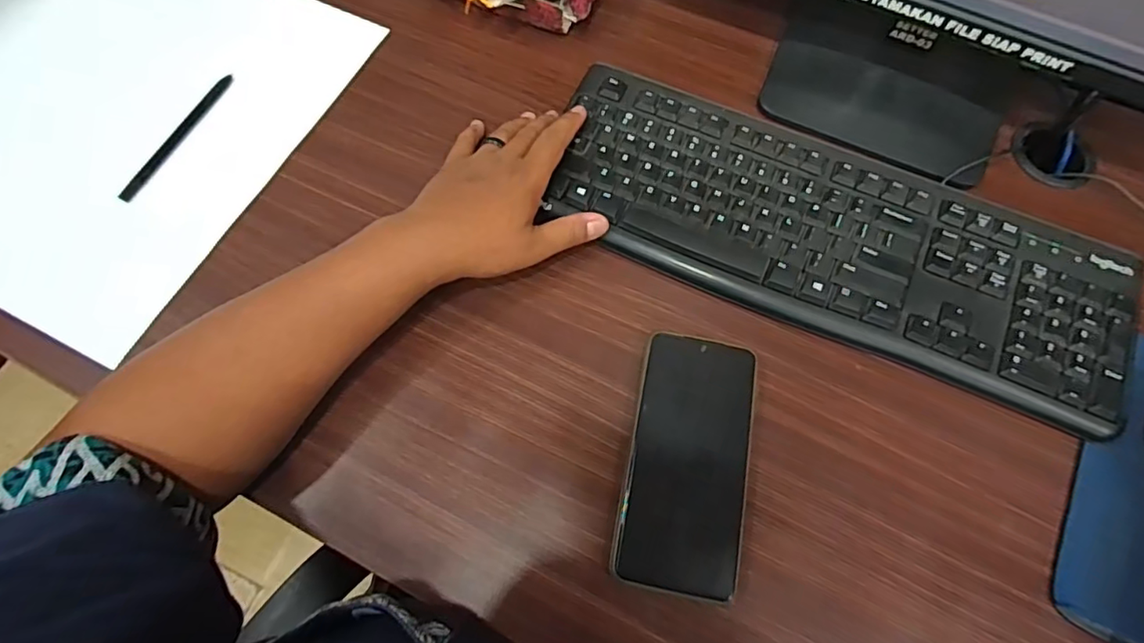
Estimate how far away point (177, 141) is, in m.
0.47
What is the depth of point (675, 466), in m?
0.37
